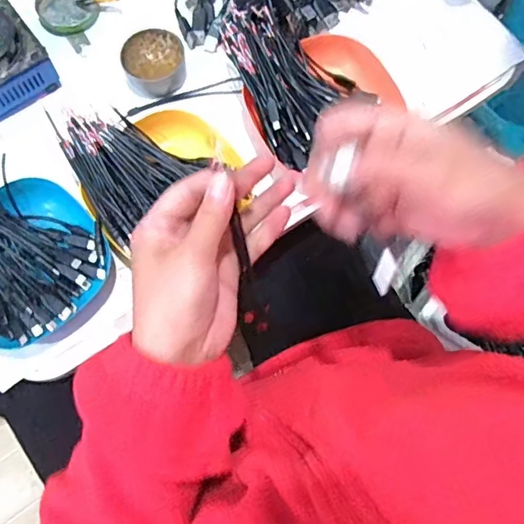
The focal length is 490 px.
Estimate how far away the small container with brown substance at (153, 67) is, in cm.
49.9
